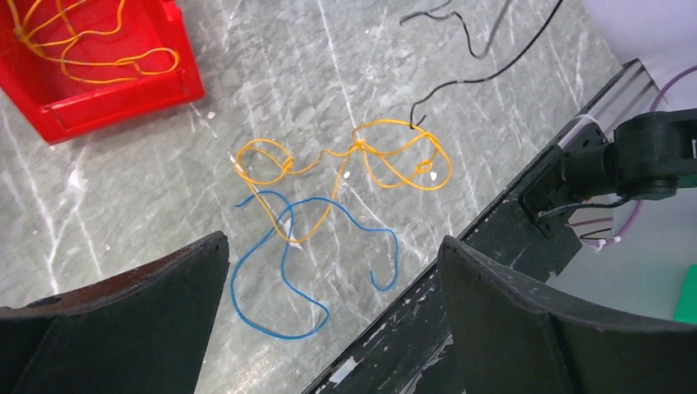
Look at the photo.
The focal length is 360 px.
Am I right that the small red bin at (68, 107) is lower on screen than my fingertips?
no
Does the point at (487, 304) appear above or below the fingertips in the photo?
below
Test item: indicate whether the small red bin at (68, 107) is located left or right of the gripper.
left
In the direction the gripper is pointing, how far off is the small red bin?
127mm
